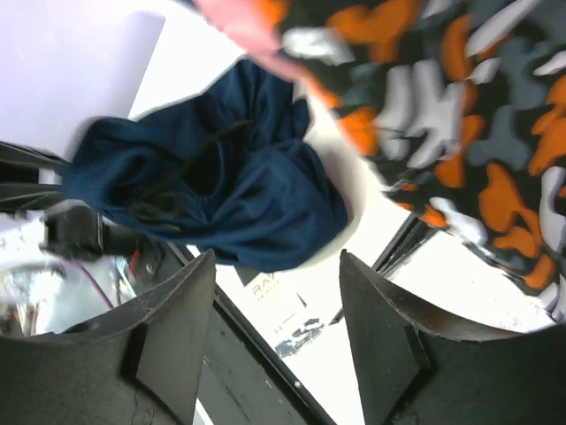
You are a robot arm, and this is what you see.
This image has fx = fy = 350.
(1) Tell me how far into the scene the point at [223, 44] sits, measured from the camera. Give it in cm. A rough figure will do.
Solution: approximately 57 centimeters
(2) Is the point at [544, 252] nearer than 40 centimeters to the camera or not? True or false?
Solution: true
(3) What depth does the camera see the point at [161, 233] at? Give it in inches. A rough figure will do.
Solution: approximately 15 inches
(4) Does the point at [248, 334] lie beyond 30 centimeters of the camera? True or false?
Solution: true
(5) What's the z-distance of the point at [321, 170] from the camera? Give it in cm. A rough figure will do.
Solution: approximately 32 centimeters
